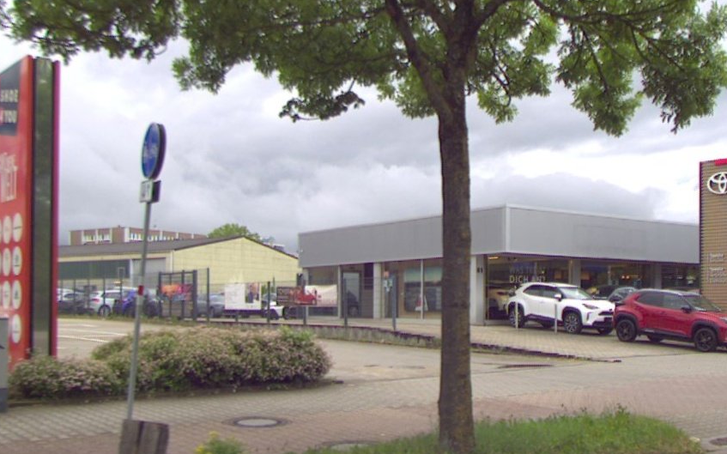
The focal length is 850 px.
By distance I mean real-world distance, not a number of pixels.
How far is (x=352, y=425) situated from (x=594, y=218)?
23155 mm

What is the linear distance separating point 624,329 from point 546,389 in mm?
12499

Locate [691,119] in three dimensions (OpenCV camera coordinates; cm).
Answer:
(349, -108, 913)

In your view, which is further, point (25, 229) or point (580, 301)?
point (580, 301)

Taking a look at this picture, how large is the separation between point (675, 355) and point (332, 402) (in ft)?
38.4

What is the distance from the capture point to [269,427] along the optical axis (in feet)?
30.0

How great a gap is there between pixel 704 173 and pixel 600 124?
17.7 m

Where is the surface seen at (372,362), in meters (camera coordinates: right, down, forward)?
(0.18, 2.77, 17.87)

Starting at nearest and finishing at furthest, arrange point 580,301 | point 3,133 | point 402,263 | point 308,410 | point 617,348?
point 308,410, point 3,133, point 617,348, point 580,301, point 402,263

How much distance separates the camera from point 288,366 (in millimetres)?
12901

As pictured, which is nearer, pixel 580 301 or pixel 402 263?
pixel 580 301

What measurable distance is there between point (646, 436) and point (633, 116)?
3773mm

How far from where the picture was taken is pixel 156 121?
30.8 feet

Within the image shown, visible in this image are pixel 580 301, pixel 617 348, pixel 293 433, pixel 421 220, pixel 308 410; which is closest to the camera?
pixel 293 433

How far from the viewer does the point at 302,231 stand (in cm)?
3984

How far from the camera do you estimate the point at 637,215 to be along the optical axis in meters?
32.1

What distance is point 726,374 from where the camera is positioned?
53.6ft

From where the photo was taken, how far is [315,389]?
1262cm

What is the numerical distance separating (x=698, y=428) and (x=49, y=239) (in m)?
8.54

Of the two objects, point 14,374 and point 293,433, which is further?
point 14,374

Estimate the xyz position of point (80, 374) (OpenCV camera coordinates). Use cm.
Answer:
(-367, 185, 1098)

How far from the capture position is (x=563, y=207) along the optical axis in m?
29.9

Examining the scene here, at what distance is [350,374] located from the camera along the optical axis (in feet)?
48.9
